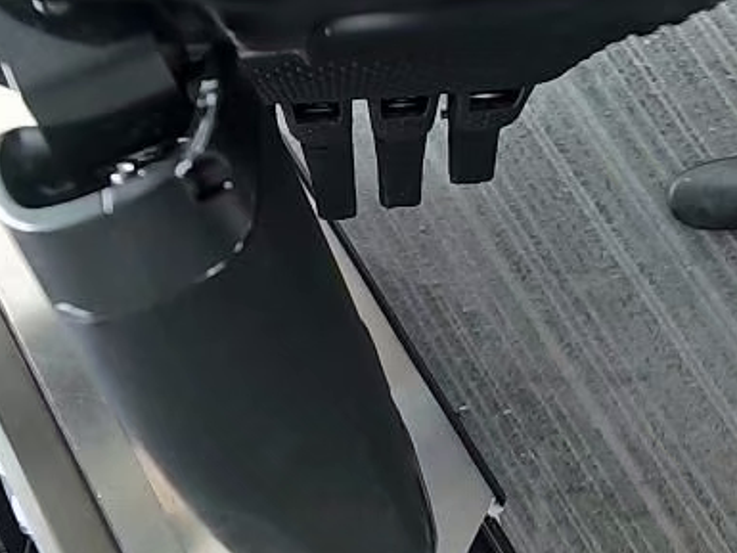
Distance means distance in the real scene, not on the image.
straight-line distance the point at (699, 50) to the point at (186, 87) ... 622 mm
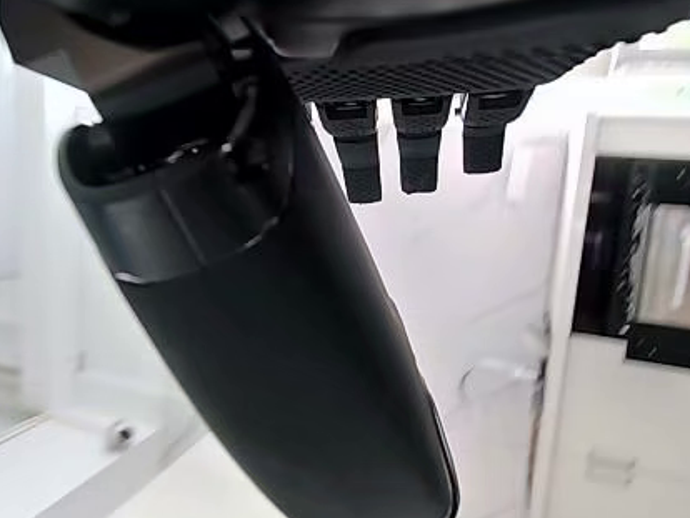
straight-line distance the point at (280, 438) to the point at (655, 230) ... 1332 mm
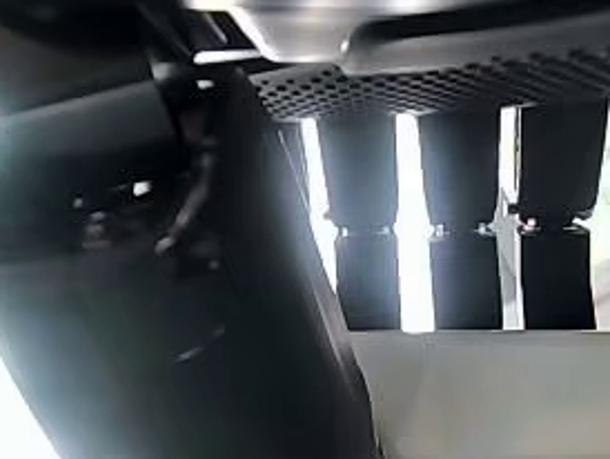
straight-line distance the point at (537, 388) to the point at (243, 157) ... 73 mm
